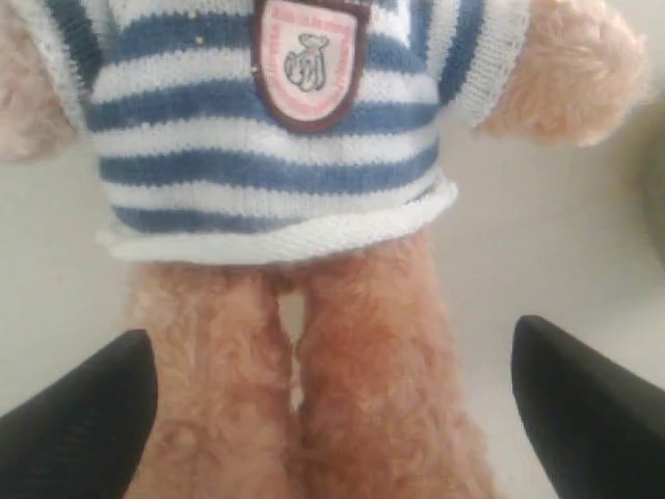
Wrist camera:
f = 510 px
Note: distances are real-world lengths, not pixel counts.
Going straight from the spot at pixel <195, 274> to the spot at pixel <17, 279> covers 109 millimeters.
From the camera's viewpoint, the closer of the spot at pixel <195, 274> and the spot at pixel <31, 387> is the spot at pixel <195, 274>.
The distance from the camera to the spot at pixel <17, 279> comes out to 224 millimeters.
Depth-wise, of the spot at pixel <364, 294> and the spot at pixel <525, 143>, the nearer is the spot at pixel <364, 294>.
